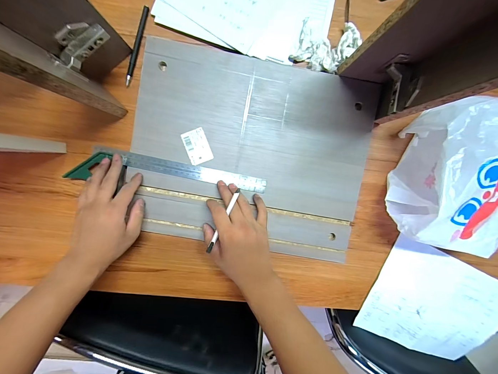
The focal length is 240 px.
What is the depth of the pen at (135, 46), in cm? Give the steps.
Edge pixels: (147, 6), (126, 86)
Real size across the view ≈ 14.4 cm
Size in pixels = √((147 - 126)² + (86 - 6)²) = 83 px
Depth = focal length × real size / size in pixels = 240 × 14.4 / 83 = 41.6 cm
